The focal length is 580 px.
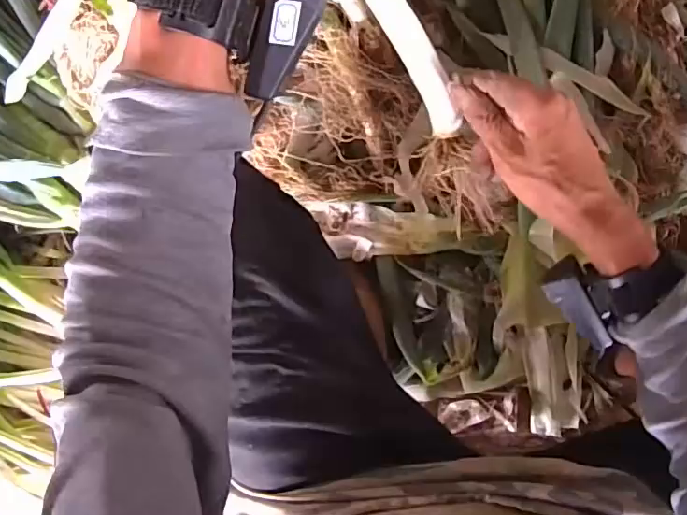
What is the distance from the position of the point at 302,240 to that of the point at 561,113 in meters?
0.195

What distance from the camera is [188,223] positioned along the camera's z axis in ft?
0.995

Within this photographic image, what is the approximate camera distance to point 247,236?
1.213 ft

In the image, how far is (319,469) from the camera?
430 millimetres

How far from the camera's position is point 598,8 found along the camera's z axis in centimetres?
61.2

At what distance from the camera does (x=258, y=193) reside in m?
0.372

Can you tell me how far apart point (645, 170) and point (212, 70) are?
582 millimetres

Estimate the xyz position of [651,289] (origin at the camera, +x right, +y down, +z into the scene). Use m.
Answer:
(0.197, 0.027, 0.334)

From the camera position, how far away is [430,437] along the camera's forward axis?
1.601ft

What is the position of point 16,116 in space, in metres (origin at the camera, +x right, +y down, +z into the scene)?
(-0.520, -0.202, 0.782)

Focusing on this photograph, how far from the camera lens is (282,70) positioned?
12.10 inches

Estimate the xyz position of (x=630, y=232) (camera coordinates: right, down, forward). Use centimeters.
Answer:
(18.5, -1.2, 33.9)

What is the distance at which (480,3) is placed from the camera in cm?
67.1

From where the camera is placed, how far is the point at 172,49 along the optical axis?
275 mm
